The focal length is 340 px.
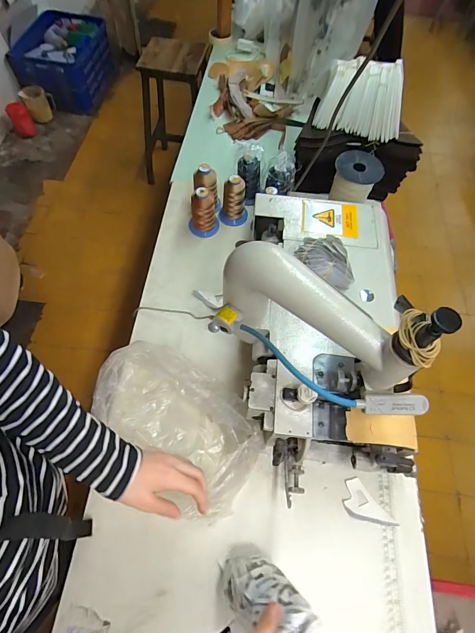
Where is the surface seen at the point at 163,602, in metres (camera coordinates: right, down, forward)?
(-0.106, 0.409, 0.491)

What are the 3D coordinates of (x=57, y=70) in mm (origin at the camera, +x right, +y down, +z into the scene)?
(-890, -1216, 1697)

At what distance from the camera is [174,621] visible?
0.482 meters

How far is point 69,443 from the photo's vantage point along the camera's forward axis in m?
0.386

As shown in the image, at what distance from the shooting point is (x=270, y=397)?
1.637 feet

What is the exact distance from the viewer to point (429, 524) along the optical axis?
1.166m

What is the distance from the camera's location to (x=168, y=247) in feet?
2.620

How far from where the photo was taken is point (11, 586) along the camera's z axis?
1.148 feet

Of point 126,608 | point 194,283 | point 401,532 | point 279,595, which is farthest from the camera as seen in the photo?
point 194,283

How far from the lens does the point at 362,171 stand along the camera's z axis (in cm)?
67.5

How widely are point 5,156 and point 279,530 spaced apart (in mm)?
2068

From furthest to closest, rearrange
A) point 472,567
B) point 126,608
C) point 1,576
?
point 472,567, point 126,608, point 1,576

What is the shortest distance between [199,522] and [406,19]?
9.215ft

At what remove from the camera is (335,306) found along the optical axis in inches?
15.51

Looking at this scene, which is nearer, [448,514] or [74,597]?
[74,597]

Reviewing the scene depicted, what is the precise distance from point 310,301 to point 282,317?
151 millimetres

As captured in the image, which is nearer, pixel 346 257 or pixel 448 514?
pixel 346 257

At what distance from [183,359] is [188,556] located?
0.296 metres

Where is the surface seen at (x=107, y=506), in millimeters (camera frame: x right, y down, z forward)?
(-203, 298, 540)

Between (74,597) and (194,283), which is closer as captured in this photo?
(74,597)

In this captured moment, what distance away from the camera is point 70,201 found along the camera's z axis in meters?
1.706

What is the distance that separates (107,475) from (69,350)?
43.32 inches

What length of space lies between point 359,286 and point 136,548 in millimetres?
542
